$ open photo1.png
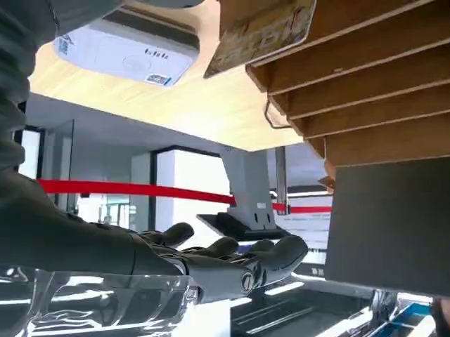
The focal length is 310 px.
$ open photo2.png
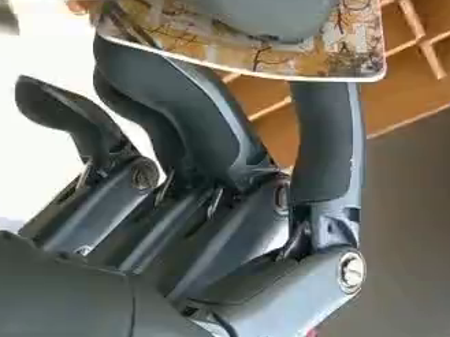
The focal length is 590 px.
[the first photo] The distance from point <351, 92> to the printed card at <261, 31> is 7.7 cm.
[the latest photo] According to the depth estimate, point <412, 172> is 32.8 cm from the camera.
